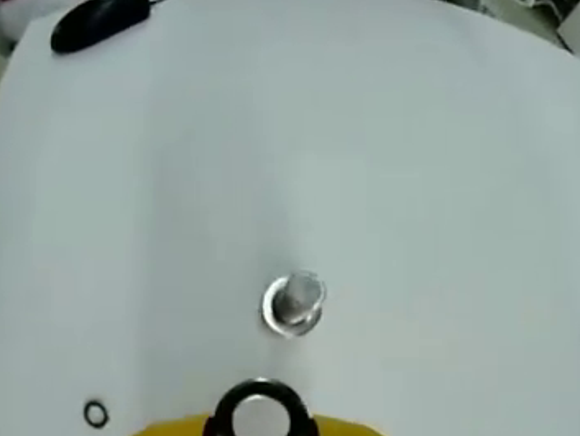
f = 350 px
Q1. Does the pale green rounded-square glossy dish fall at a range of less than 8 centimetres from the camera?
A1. not in view

